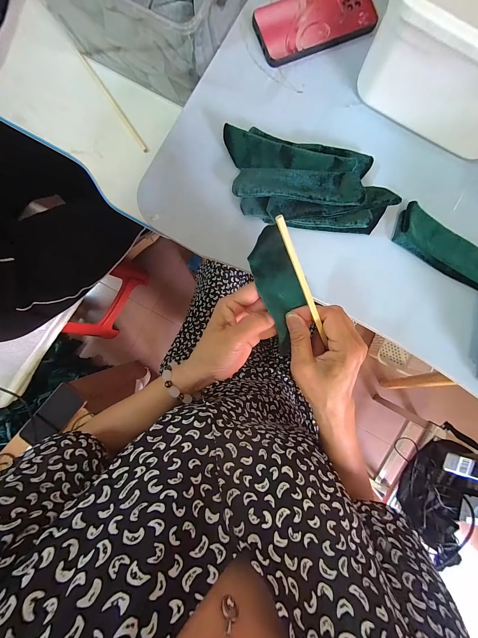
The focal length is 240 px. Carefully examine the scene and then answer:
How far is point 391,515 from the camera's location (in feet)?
0.918

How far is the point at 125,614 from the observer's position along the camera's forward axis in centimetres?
13.3

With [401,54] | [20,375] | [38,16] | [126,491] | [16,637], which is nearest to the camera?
[16,637]

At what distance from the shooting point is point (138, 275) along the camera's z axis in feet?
3.059

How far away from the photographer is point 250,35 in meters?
0.339

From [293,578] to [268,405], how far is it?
0.186 meters

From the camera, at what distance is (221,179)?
0.351 metres

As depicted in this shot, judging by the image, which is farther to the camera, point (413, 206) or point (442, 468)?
point (442, 468)

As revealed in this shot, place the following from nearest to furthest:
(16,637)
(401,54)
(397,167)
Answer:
(16,637)
(401,54)
(397,167)

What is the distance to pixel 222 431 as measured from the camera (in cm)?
23.5

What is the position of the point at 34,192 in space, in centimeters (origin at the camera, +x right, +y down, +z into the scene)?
(-51.2, -31.5, 61.1)

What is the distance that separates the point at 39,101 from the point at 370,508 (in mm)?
793

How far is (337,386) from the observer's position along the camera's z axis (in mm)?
249

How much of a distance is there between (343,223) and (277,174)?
4.35 inches

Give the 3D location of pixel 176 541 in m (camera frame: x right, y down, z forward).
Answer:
(-0.043, 0.153, 0.168)

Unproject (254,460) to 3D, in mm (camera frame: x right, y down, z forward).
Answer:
(14, 132, 228)

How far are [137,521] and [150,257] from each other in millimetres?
885

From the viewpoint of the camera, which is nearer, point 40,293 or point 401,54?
point 401,54

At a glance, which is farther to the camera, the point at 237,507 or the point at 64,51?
the point at 64,51

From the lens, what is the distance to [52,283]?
1.767 ft

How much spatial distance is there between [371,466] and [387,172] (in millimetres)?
1027

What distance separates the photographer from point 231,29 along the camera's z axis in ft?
1.114

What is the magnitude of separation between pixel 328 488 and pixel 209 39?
56.2 cm
